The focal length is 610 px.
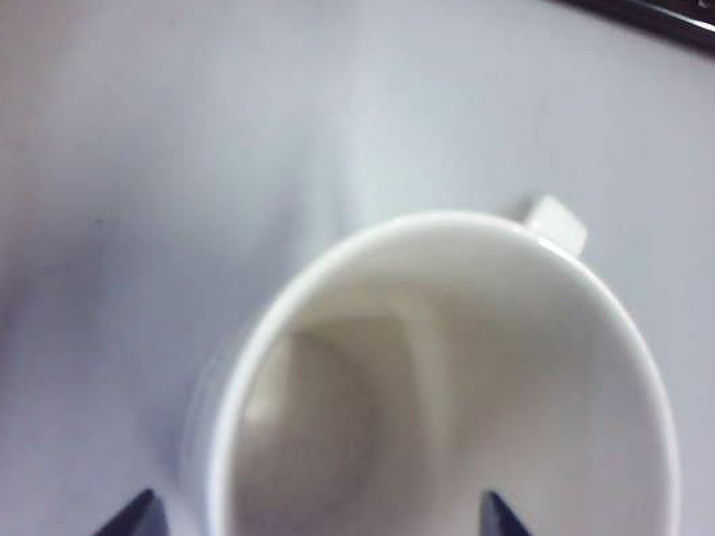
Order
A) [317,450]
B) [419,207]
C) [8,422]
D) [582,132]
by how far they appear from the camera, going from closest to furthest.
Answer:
[8,422] → [317,450] → [419,207] → [582,132]

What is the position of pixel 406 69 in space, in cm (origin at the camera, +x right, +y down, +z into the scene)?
(2.0, -8.3, 25.2)

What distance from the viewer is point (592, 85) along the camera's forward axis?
28.8 cm

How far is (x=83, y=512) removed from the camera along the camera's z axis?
18.4 centimetres

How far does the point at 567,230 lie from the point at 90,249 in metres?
0.189

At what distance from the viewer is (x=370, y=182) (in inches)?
9.32

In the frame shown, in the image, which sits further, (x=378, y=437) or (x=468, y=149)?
(x=468, y=149)

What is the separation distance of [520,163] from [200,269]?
0.472ft

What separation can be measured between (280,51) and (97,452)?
15.3 centimetres

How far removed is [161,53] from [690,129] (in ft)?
0.835

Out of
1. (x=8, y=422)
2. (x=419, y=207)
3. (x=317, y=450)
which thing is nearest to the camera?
(x=8, y=422)

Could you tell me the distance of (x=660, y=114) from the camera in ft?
0.986

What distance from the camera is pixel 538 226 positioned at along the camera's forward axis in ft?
0.853

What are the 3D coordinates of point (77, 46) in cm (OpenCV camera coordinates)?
(-9.4, -7.5, 20.8)

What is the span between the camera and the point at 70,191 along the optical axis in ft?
0.651

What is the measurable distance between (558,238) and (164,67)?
0.560ft

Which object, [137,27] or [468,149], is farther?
[468,149]

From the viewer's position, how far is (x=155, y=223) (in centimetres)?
20.6

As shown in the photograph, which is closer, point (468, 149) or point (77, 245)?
point (77, 245)

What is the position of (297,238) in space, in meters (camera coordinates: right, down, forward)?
(-0.022, -0.011, 0.222)

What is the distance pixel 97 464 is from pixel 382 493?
0.295 ft

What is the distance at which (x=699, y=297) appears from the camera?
0.286 metres

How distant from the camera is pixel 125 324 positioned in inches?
7.75
